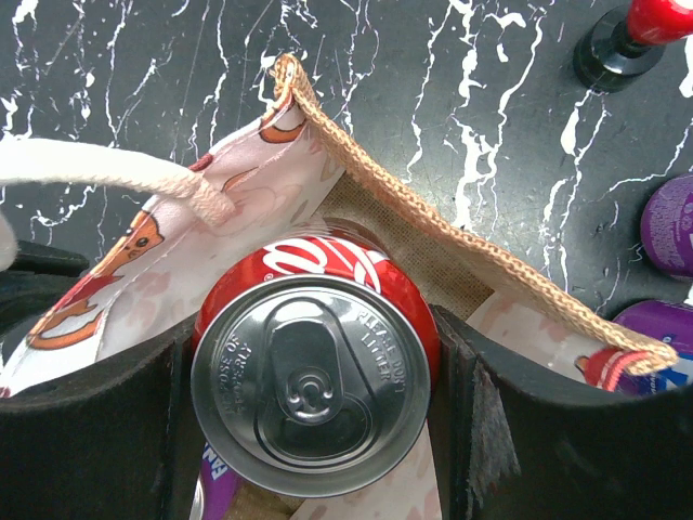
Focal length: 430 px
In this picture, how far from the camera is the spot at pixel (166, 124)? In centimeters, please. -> about 28.1 centimeters
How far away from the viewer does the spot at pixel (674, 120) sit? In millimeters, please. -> about 249 millimeters
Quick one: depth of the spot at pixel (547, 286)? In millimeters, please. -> about 121 millimeters
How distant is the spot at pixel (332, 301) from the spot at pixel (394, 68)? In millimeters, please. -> about 214 millimeters
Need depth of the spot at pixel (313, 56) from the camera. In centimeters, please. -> about 26.9 centimeters
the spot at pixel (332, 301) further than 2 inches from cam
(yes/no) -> yes
